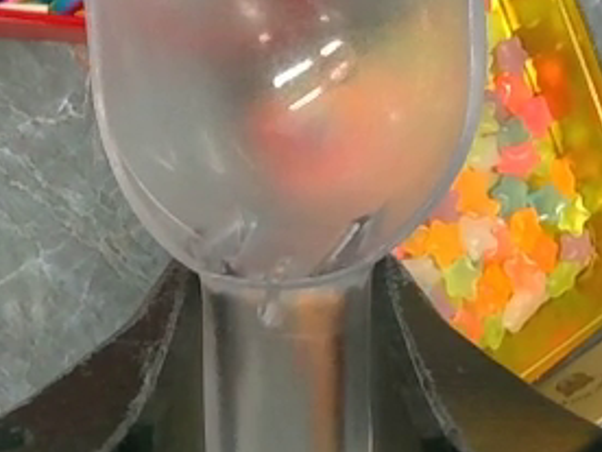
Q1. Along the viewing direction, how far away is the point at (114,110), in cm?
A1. Roughly 12.7 cm.

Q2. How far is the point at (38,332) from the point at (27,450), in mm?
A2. approx 281 mm

